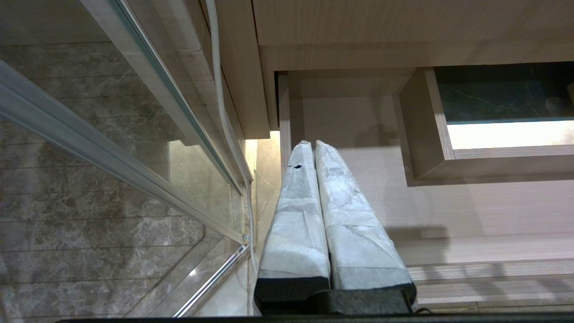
The distance between the lens and pixel (217, 92) is 0.302 m.
Pixel (134, 219) lies at roughly 0.599 m from the camera.
From the viewpoint of this photo, pixel (49, 259) is 0.568 m away.
Measured point to point, pixel (284, 93) and pixel (134, 219) are 0.425 m apart.
The nearer to the camera, of pixel (284, 93) and pixel (208, 98), is pixel (208, 98).
The camera sees pixel (544, 160) at a depth of 0.376 m.
